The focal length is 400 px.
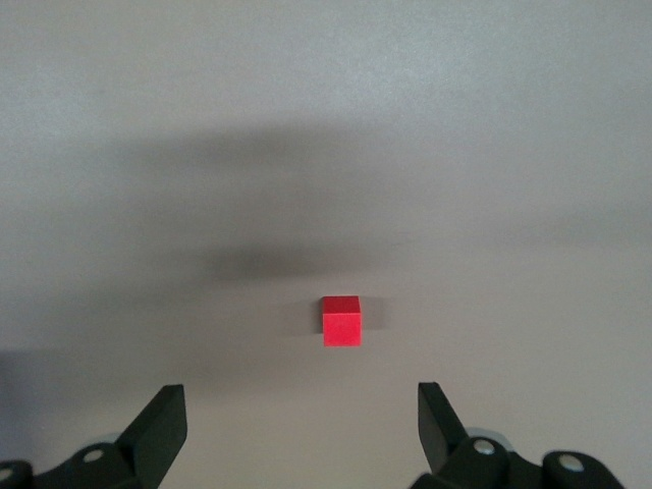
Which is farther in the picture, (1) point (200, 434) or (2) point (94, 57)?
(1) point (200, 434)

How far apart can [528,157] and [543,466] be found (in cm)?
30.4

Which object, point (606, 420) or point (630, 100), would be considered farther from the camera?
point (606, 420)

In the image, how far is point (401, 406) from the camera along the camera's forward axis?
0.43 m

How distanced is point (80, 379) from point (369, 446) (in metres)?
0.33

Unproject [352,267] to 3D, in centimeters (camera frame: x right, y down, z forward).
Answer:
(2.4, 2.0, 37.8)

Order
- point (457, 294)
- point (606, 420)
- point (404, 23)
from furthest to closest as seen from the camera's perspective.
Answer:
1. point (606, 420)
2. point (457, 294)
3. point (404, 23)

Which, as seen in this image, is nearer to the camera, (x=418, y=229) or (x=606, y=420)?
(x=418, y=229)

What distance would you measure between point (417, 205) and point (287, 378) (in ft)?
0.74

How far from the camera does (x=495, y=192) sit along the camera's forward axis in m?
0.35

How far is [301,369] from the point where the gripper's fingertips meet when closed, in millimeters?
264

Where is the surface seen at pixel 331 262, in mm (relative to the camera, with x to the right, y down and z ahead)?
(3, 15, 377)

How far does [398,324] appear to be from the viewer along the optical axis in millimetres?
400

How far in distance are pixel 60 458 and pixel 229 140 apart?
0.43 m

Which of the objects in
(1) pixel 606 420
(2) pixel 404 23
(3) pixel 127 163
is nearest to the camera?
(2) pixel 404 23

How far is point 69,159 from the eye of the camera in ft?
1.12

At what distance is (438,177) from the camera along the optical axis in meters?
0.35

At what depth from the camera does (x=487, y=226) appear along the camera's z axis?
0.37m

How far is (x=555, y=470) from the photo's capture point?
0.09 metres

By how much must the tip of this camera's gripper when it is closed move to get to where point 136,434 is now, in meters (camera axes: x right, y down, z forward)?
(-0.045, -0.005, -0.049)

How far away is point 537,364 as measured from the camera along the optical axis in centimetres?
41.7

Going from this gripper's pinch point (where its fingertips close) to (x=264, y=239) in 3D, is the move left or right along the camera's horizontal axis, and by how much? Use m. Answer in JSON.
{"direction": "left", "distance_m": 0.049}

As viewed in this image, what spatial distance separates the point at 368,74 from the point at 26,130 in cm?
29.3

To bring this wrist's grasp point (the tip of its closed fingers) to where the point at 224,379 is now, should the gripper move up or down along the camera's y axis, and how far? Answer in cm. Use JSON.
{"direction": "down", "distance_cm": 8.3}

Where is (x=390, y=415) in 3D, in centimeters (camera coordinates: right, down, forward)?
(7.0, 18.9, 43.8)

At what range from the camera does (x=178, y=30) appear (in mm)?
308

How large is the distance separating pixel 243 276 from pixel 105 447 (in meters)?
0.28
